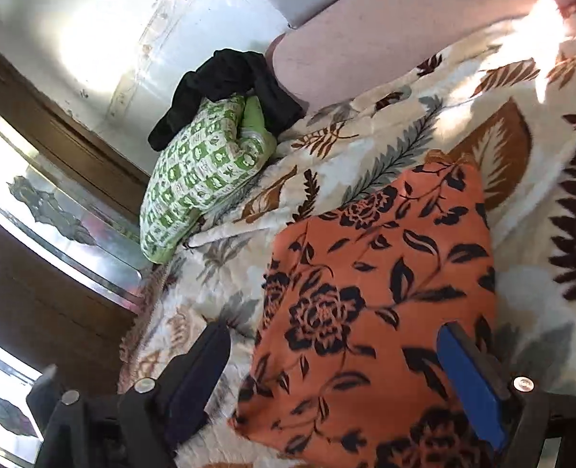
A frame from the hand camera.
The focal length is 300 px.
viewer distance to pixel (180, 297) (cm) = 66
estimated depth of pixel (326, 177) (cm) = 46
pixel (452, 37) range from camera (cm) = 36
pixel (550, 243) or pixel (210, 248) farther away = pixel (210, 248)
